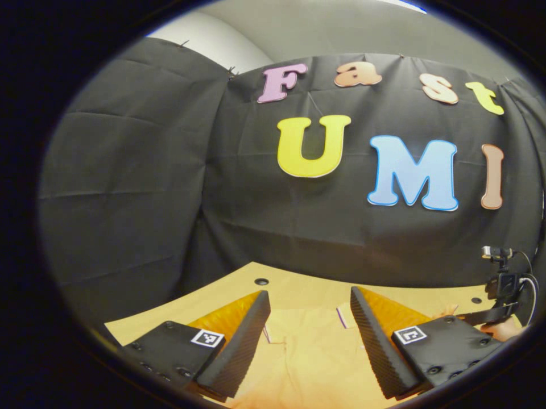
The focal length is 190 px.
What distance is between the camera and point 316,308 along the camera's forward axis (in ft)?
1.639

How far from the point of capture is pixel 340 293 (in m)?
0.579

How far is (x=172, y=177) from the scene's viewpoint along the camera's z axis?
1031 mm

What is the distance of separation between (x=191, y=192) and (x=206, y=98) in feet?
2.837

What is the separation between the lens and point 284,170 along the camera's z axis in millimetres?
866

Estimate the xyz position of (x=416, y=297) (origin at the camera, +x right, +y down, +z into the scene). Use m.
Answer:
(0.517, 0.410, 0.437)

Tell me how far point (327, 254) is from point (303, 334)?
0.436 m

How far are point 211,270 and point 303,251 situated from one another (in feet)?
2.369

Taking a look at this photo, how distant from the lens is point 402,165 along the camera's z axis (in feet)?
1.847

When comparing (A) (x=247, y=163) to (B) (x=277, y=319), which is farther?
(A) (x=247, y=163)

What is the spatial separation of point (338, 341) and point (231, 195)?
0.932m

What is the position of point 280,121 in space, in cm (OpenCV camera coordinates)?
(1.9, -51.4, 89.8)

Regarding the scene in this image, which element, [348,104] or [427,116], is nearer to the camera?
[427,116]

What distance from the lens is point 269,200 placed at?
2.926 ft

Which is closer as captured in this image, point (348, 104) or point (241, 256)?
point (348, 104)

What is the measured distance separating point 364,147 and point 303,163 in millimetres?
291

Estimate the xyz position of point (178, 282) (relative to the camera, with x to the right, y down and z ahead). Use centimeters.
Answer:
(-66.4, 56.5, 99.6)

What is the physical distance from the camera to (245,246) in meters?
0.978

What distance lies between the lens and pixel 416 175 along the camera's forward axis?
20.99 inches

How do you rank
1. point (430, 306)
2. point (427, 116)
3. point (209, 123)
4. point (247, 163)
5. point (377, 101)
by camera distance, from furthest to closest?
1. point (209, 123)
2. point (247, 163)
3. point (377, 101)
4. point (427, 116)
5. point (430, 306)

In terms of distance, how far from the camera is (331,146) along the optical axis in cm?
74.6

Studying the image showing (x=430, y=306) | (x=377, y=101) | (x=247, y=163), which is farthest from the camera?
(x=247, y=163)

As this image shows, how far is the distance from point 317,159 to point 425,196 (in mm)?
505
